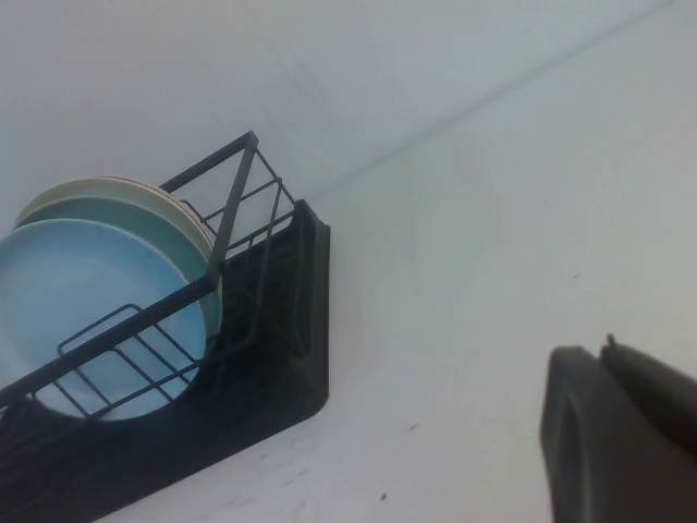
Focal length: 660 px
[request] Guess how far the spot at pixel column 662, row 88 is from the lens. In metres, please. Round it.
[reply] ~0.56 metres
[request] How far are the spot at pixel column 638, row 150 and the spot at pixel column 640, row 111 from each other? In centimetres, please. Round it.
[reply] ~6 centimetres
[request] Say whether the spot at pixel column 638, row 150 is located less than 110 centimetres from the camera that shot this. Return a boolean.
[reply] true
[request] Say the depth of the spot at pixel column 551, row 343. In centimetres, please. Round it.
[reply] ~39 centimetres
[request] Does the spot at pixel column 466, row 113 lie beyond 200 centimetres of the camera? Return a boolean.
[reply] false
